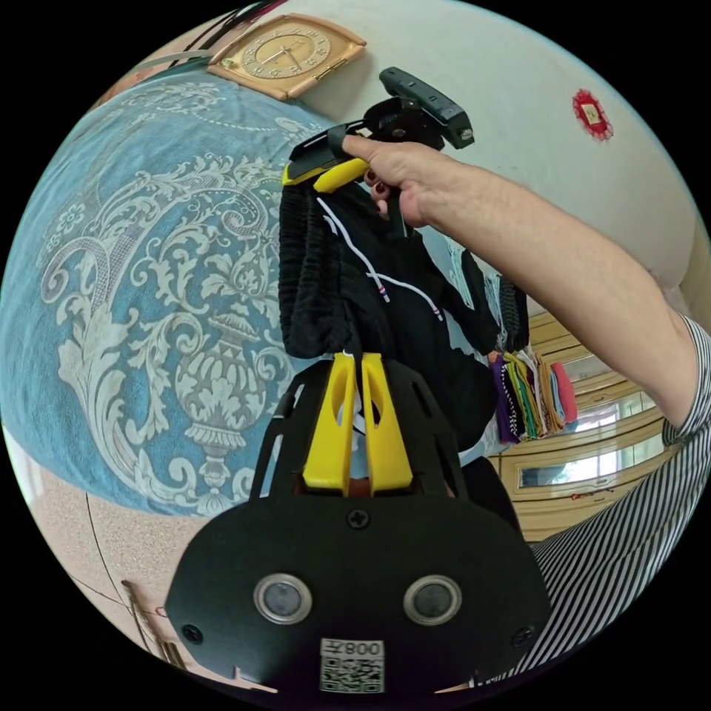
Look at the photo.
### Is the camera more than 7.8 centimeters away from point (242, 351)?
Yep.

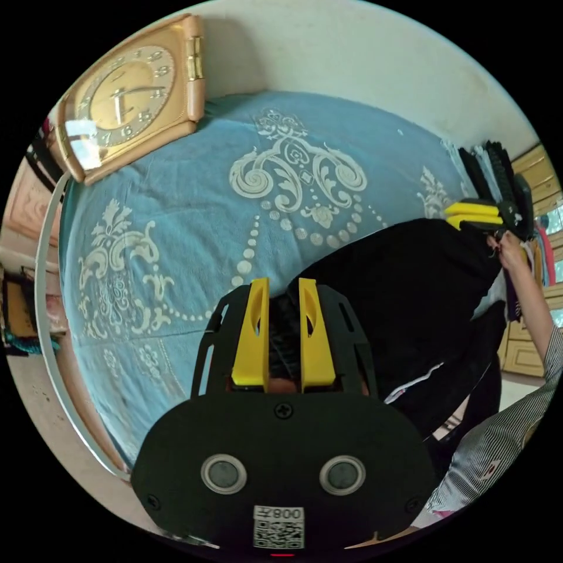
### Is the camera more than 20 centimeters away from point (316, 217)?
Yep.

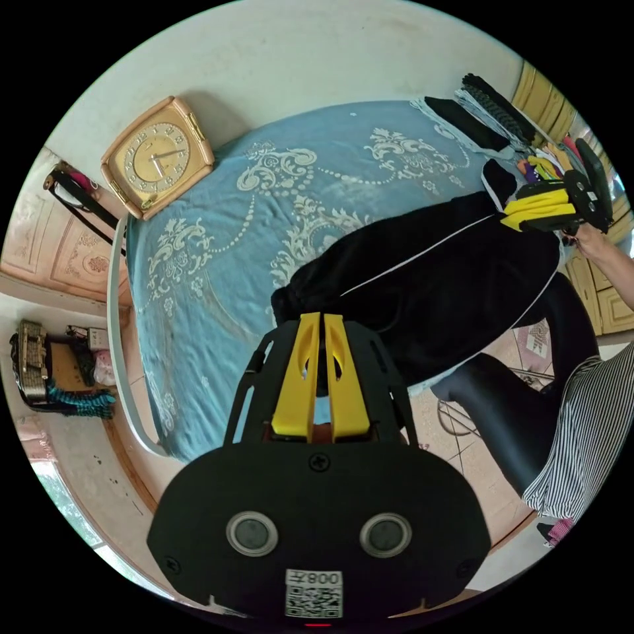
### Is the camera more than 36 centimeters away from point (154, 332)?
Yep.

